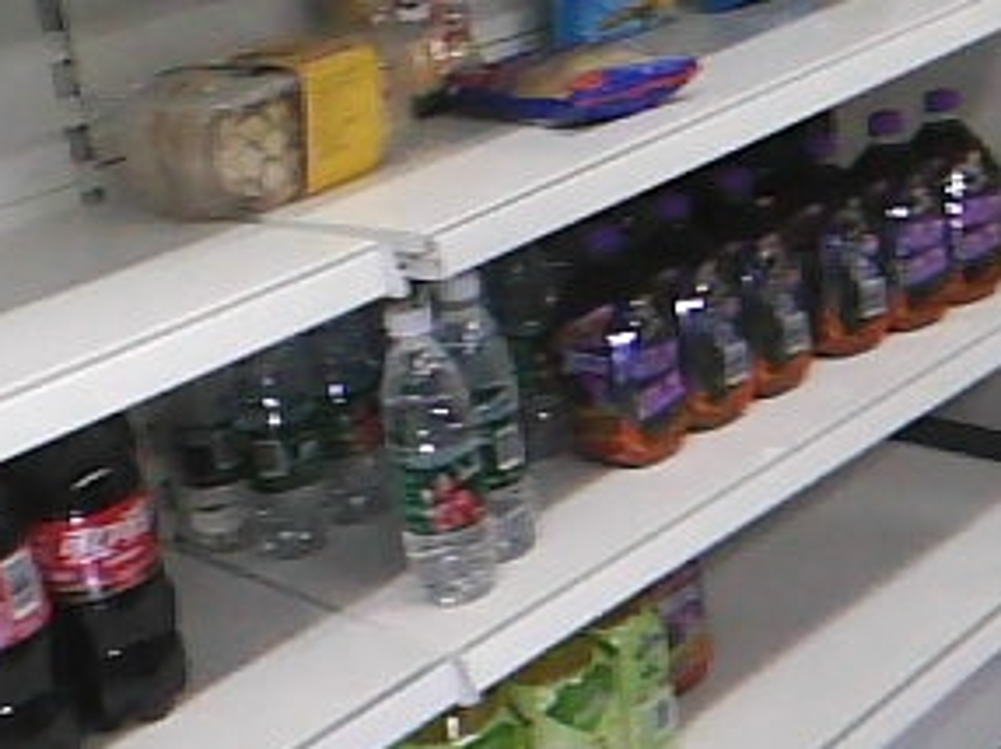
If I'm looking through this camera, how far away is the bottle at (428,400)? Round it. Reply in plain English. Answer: Looking through the camera, the bottle at (428,400) is about 108 centimetres away.
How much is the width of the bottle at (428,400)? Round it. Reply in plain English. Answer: The real-world width of the bottle at (428,400) is close to 6 centimetres.
